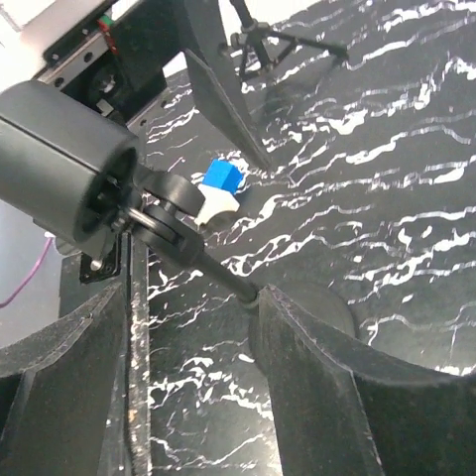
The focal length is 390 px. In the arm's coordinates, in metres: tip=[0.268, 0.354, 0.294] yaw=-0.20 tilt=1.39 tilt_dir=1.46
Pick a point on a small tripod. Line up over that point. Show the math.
Small tripod: at (255, 32)
Going straight down, the gripper lands at: (324, 388)
Error right in the picture ≈ -0.002 m
Error up in the picture ≈ 0.410 m
Picture right, in the arm's axes = (cos(yaw), sin(yaw)) = (cos(-0.20), sin(-0.20)) = (0.980, -0.199)
Picture up, in the arm's axes = (-sin(yaw), cos(yaw)) = (0.199, 0.980)
Move = error right · picture right + error up · picture up = -0.002 · (0.980, -0.199) + 0.410 · (0.199, 0.980) = (0.080, 0.402) m
Target = tip + move = (0.268, 0.354) + (0.080, 0.402) = (0.348, 0.756) m
Distance to move = √(0.080² + 0.402²) = 0.410 m
Lined up before moving (within 0.02 m)? 0.410 ≥ 0.02, so no
